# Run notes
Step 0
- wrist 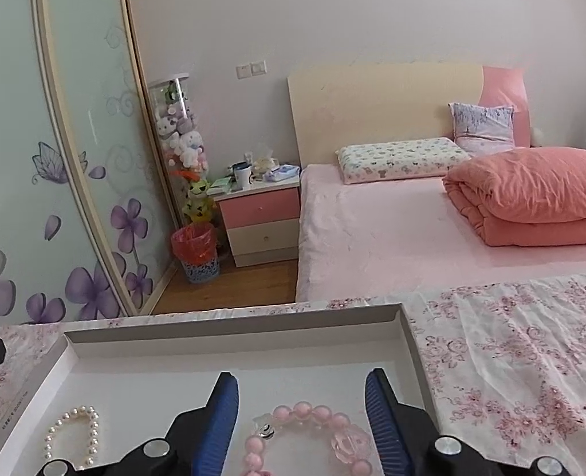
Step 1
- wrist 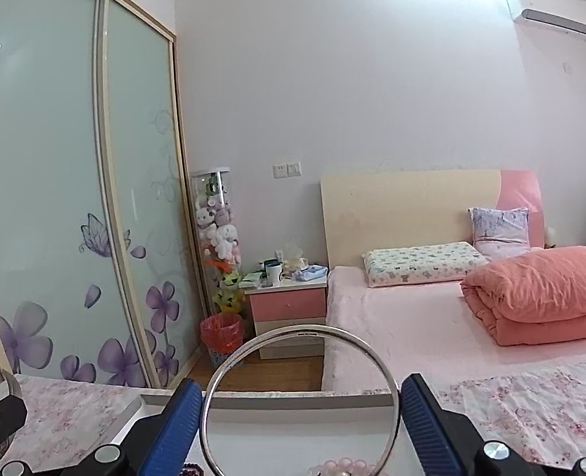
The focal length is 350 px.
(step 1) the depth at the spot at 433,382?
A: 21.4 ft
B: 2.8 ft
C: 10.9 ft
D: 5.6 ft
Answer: B
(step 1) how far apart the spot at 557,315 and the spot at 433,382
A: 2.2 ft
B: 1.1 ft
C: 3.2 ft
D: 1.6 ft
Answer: D
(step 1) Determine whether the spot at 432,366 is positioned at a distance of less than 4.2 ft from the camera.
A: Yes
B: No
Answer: A
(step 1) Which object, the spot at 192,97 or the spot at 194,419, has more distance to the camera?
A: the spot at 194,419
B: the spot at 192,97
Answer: B
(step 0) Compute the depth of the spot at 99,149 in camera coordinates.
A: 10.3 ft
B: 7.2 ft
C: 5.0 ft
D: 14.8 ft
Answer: C
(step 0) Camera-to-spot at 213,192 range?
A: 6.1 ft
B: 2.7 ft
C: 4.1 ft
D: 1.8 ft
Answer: A
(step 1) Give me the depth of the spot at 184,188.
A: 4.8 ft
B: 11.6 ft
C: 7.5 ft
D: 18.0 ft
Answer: C
